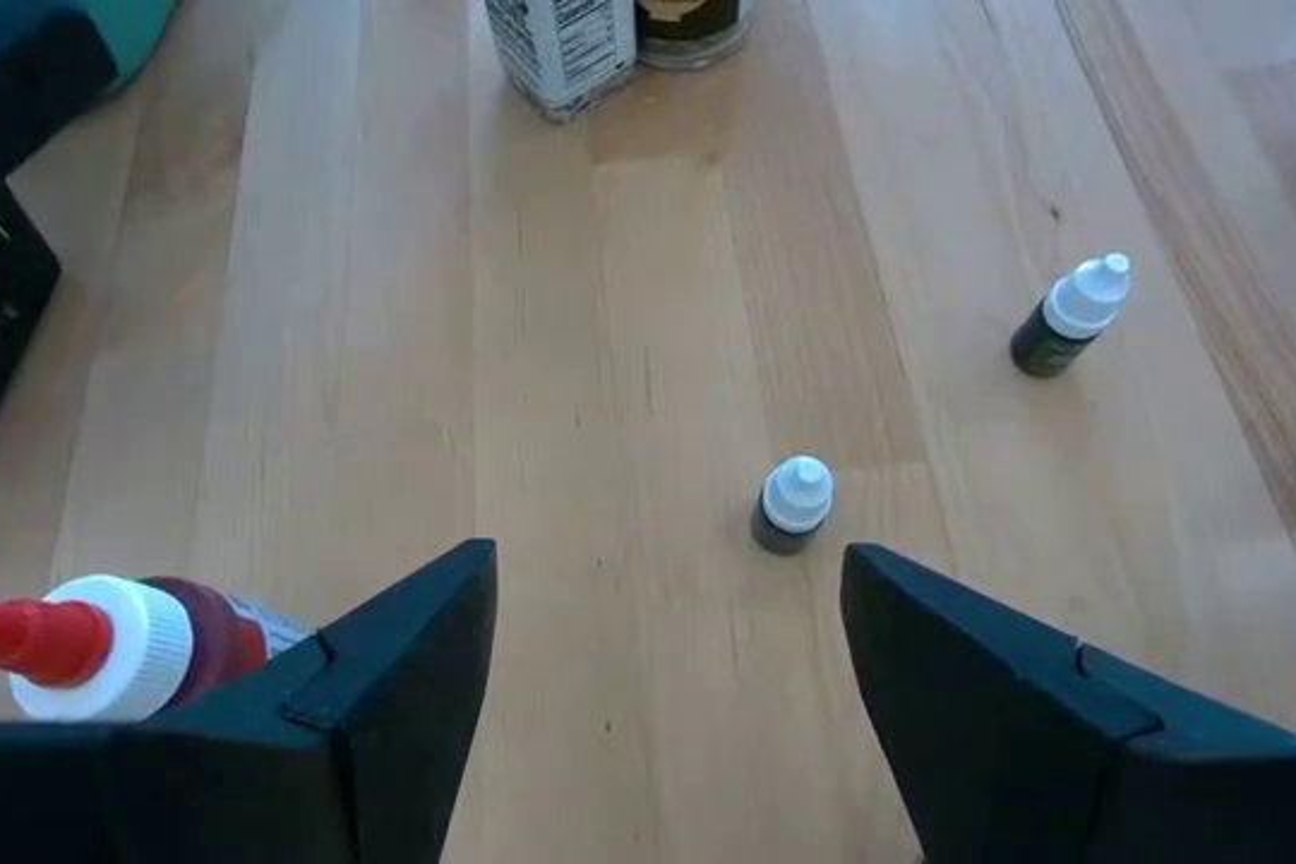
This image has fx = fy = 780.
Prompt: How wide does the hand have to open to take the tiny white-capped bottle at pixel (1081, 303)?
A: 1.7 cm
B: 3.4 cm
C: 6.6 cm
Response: A

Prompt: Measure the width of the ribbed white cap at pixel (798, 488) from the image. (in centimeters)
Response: 1.8 cm

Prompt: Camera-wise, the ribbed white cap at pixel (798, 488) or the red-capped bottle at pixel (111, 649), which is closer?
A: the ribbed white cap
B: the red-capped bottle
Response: B

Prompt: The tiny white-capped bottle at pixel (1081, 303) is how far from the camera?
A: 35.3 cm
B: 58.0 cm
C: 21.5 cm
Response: C

